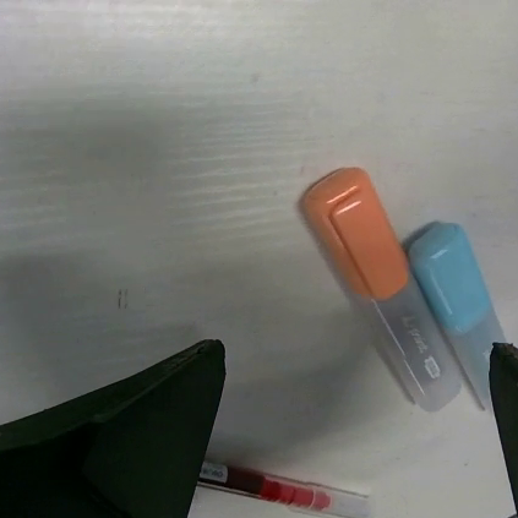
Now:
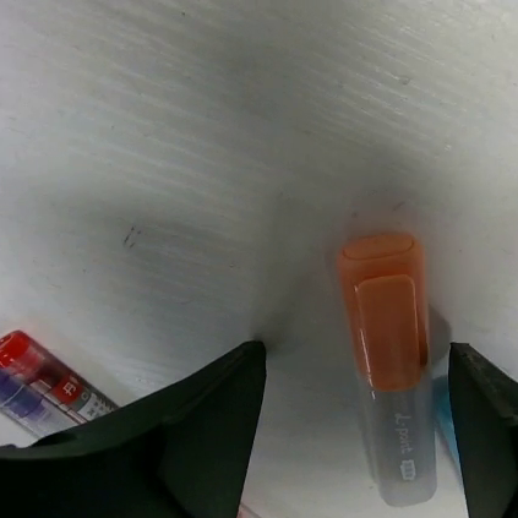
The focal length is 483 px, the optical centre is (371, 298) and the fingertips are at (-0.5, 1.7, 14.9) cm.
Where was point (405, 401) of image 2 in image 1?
[405, 301]
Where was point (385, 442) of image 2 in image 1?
[404, 350]
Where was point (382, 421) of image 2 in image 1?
[394, 331]
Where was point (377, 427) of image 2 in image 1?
[393, 340]
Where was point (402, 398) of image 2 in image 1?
[401, 300]
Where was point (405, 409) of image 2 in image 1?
[408, 309]
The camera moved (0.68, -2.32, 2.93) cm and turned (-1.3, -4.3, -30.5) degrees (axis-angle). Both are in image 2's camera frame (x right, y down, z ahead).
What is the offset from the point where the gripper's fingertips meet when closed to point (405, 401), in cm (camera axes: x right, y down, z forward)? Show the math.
Match in image 1: (405, 301)
Lens distortion: small
With the camera's turn undone = (405, 301) rotated by (1.3, 4.3, 30.5) degrees = (437, 317)
Shift in y = 317 - 401 = -84 px
Pixels from centre = 317 - 298 = 19 px
Depth = (focal length * move down - pixels from centre * move ahead) / shift = (483 * (-2.32) - 19 * 2.93) / (-84) = (-1120.56 - 55.67) / (-84) = -1176.23 / (-84) = 14.0 cm
Right of the camera = (x - centre x) * depth / focal length = (405 - 371) * 14.0 / 483 = 1.0 cm
Down from the camera = (y - centre y) * depth / focal length = (401 - 298) * 14.0 / 483 = 3.0 cm
From the fingertips = (right, down, depth) - fingertips = (1.0, 3.0, 14.0) - (-0.5, 1.7, 14.9) = (1.5, 1.3, -0.9) cm
Between the fingers? yes
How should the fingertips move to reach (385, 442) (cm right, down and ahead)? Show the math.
Match in image 1: (404, 350)
Lens distortion: small
With the camera's turn undone = (404, 350) rotated by (1.3, 4.3, 30.5) degrees = (411, 359)
Shift in y = 359 - 442 = -83 px
Pixels from centre = 359 - 298 = 61 px
Depth = (focal length * move down - pixels from centre * move ahead) / shift = (483 * (-2.32) - 61 * 2.93) / (-83) = (-1120.56 - 178.73) / (-83) = -1299.29 / (-83) = 15.7 cm
Right of the camera = (x - centre x) * depth / focal length = (385 - 371) * 15.7 / 483 = 0.5 cm
Down from the camera = (y - centre y) * depth / focal length = (442 - 298) * 15.7 / 483 = 4.7 cm
From the fingertips = (right, down, depth) - fingertips = (0.5, 4.7, 15.7) - (-0.5, 1.7, 14.9) = (1.0, 3.0, 0.8) cm
Between the fingers? no
